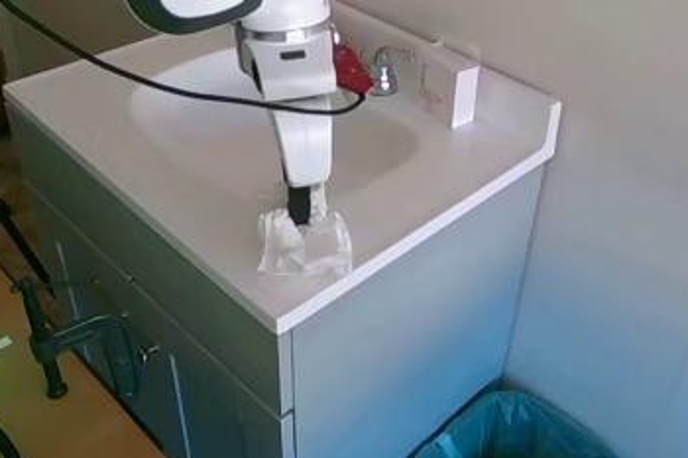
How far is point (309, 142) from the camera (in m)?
0.66
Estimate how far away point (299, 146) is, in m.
0.66
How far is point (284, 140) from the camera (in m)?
0.65
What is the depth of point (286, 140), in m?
0.65
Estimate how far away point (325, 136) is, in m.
0.66
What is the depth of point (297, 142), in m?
0.65
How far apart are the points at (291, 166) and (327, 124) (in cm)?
4.7
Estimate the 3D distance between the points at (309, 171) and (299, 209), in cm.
11.9
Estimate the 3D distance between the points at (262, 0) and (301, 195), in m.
0.21
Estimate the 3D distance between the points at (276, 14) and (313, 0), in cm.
3.5
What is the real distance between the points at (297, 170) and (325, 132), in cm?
4.1
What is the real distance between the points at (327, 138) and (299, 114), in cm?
3.1
